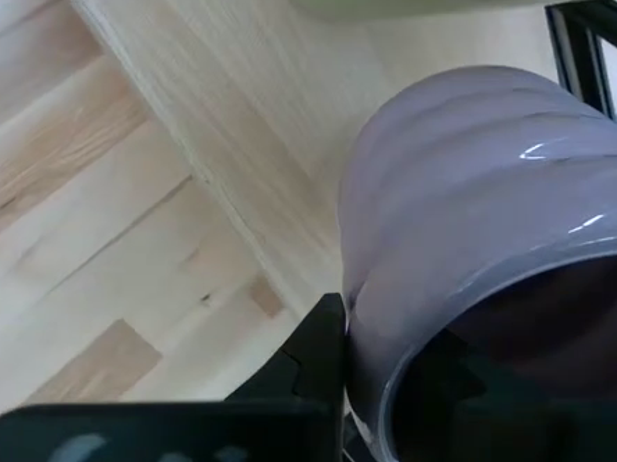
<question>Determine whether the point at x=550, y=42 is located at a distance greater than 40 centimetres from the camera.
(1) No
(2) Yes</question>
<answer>1</answer>
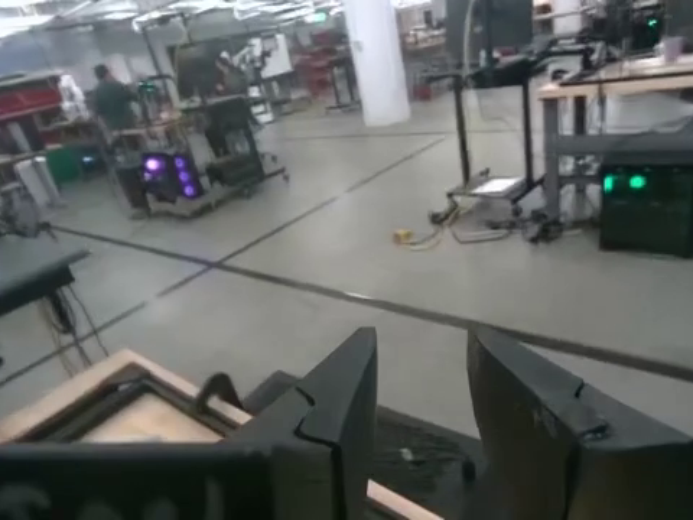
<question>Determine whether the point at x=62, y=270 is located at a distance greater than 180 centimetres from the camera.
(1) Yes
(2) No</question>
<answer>2</answer>
